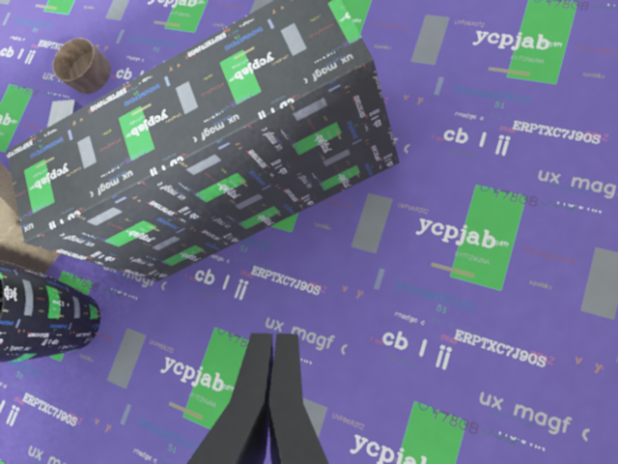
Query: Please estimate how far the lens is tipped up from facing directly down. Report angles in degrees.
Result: 22
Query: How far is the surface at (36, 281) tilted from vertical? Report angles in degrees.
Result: 4
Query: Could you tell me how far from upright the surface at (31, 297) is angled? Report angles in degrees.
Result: 3
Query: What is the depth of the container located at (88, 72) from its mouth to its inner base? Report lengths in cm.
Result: 2.3
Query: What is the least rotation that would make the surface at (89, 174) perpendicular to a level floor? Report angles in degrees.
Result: 90
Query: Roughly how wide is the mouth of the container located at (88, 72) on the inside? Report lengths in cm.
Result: 5.0
